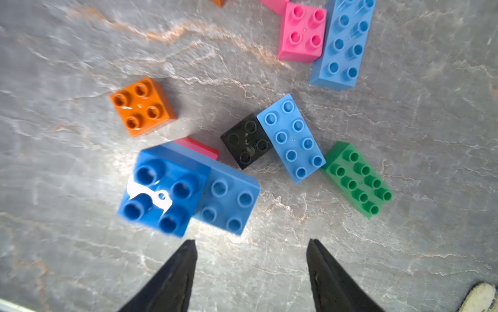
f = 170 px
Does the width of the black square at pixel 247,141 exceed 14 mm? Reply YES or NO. YES
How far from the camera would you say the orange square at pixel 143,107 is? 129 mm
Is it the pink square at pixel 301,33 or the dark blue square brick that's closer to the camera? the dark blue square brick
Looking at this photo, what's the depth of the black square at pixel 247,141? 139 mm
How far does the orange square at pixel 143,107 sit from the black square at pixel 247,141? 80 mm
